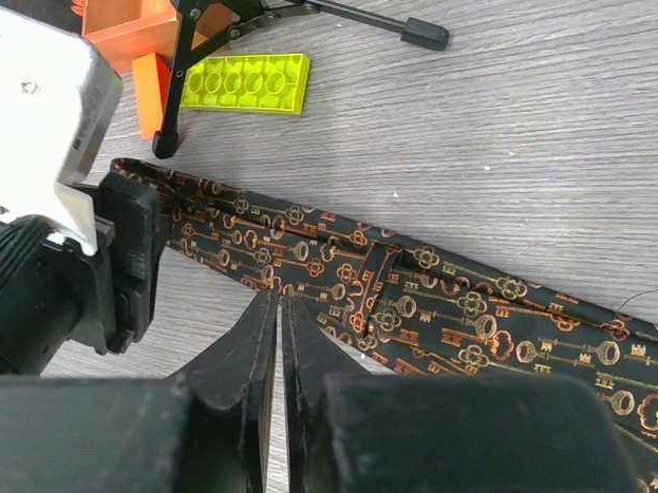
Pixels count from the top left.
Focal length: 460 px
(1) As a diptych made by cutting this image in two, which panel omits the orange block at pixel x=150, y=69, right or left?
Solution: right
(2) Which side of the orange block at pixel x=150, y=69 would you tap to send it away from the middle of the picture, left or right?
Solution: right
